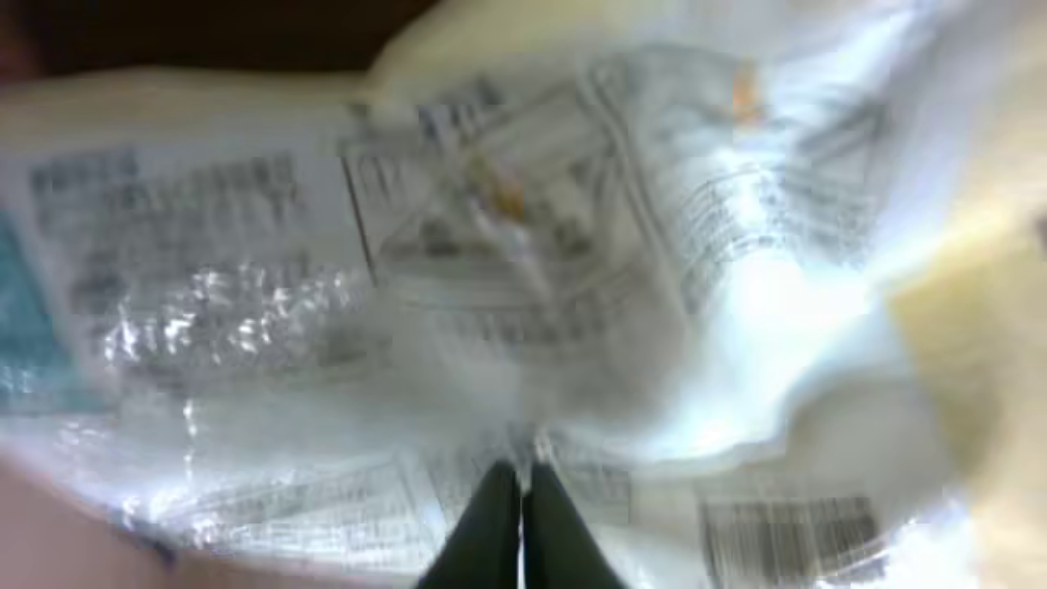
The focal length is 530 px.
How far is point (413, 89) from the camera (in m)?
0.094
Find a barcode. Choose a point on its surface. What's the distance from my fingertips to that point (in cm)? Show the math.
Where the fingertips would meet: at (517, 487), depth ~ 9.5 cm
Barcode: at (782, 542), depth ~ 11.6 cm
Ahead = object depth - fingertip depth = 11.6 - 9.5 = 2.1 cm
Right of the fingertips ~ 5.8 cm
Down from the fingertips ~ 2.0 cm
Straight-line distance = sqrt(ahead**2 + right**2 + down**2) = sqrt(2.1**2 + 5.8**2 + 2.0**2) = 6.5 cm
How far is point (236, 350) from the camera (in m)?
0.109
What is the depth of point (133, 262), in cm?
10.3
